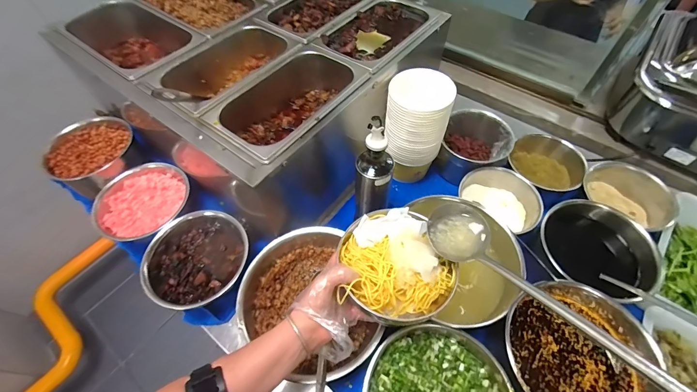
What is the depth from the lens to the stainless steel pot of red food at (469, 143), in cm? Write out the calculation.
Edge pixels: (483, 110), (456, 185)
Actual size parallel to the image plane ≈ 17.8 cm
Size in pixels = sqrt((483 - 456)^2 + (185 - 110)^2) = 80 px
Focal length ≈ 310 px
Depth = focal length * actual size / size in pixels = 310 * 17.8 / 80 = 69.0 cm
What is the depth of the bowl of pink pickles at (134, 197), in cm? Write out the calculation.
Edge pixels: (101, 233), (184, 172)
Actual size parallel to the image plane ≈ 20.6 cm
Size in pixels = sqrt((184 - 101)^2 + (233 - 172)^2) = 103 px
Depth = focal length * actual size / size in pixels = 310 * 20.6 / 103 = 62.0 cm
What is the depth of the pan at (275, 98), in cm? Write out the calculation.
Edge pixels: (234, 145), (337, 60)
Actual size parallel to the image plane ≈ 23.9 cm
Size in pixels = sqrt((337 - 234)^2 + (145 - 60)^2) = 134 px
Depth = focal length * actual size / size in pixels = 310 * 23.9 / 134 = 55.3 cm
